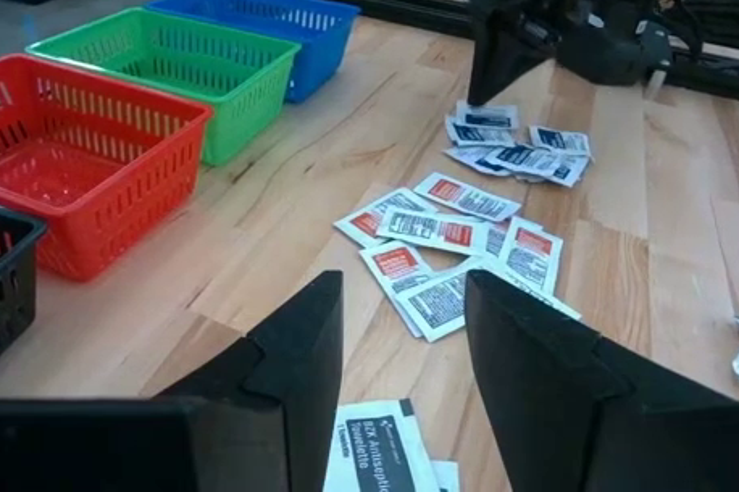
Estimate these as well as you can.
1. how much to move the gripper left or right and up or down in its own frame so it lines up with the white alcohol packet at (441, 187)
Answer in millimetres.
Move 43 mm to the right and 52 mm down.
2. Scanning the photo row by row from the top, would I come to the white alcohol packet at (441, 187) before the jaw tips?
Yes.
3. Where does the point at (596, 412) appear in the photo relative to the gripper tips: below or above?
The point at (596, 412) appears below the gripper tips in the photo.
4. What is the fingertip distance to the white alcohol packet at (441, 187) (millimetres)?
About 246 mm straight-line.
